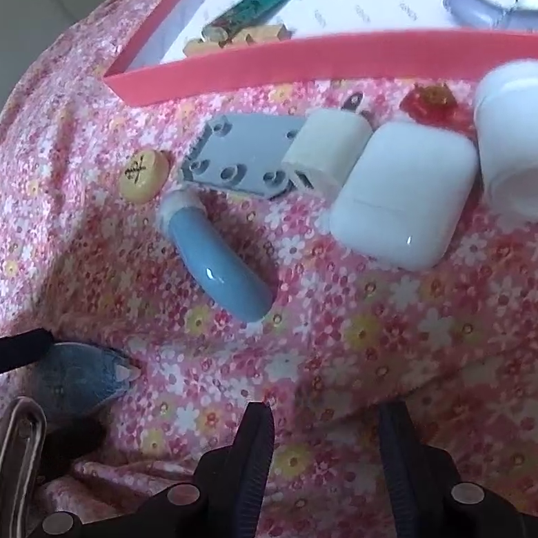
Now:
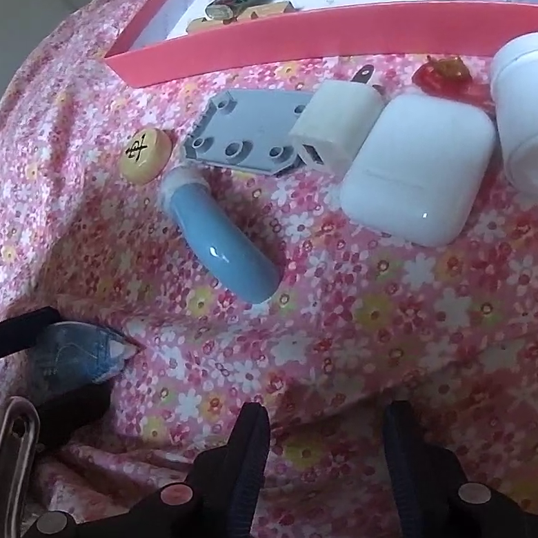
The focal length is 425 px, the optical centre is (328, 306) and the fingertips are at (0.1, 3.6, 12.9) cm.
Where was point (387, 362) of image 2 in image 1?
[373, 379]
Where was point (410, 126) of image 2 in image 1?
[396, 154]
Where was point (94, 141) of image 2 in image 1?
[93, 159]
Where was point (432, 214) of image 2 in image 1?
[416, 239]
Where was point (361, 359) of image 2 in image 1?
[350, 376]
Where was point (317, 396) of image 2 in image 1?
[308, 412]
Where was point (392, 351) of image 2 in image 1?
[378, 368]
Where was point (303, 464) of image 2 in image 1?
[290, 472]
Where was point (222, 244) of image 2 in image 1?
[217, 266]
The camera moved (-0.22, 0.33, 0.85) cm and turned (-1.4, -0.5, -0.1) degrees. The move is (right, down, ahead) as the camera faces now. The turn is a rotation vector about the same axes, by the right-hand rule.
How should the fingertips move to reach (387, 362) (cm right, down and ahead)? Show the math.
In image 1: (373, 379)
Lens distortion: small
Without the rotation = (373, 379) rotated by (1.4, 0.5, 0.1) degrees = (376, 368)
Disparity in x = 376 − 387 = -11 px
Pixels from centre = 376 − 328 = 48 px
Depth = (focal length × move right − pixels from centre × move ahead) / disparity = (425 × (-0.22) − 48 × 0.85) / (-11) = (-93.5 − 40.8) / (-11) = -134.3 / (-11) = 12.2 cm
Right of the camera = (x − centre x) × depth / focal length = (387 − 328) × 12.2 / 425 = 1.7 cm
Down from the camera = (y − centre y) × depth / focal length = (362 − 306) × 12.2 / 425 = 1.6 cm
From the fingertips = (right, down, depth) − fingertips = (1.7, 1.6, 12.2) − (0.1, 3.6, 12.9) = (1.6, -2.0, -0.7) cm
If I closed now, would that point be between the fingertips? no
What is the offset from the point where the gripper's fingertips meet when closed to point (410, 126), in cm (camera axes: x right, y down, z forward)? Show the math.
In image 1: (396, 154)
Lens distortion: too large to triangulate
Depth by eye ≈ 13.1 cm
Right of the camera ≈ 2.7 cm
Down from the camera ≈ -6.0 cm
From the fingertips = (right, down, depth) − fingertips = (2.7, -6.0, 13.1) − (0.1, 3.6, 12.9) = (2.6, -9.6, 0.2) cm
If I closed now, would that point be between the fingertips? no
